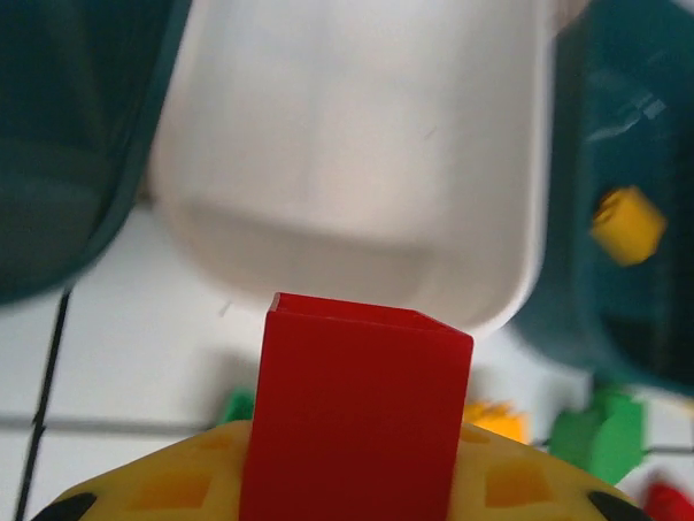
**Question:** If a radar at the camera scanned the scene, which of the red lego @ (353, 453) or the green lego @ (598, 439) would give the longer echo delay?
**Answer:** The green lego

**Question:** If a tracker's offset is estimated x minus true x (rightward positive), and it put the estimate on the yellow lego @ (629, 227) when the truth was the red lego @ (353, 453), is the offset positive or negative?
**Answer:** Positive

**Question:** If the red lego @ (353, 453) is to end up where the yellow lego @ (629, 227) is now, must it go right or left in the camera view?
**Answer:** Right

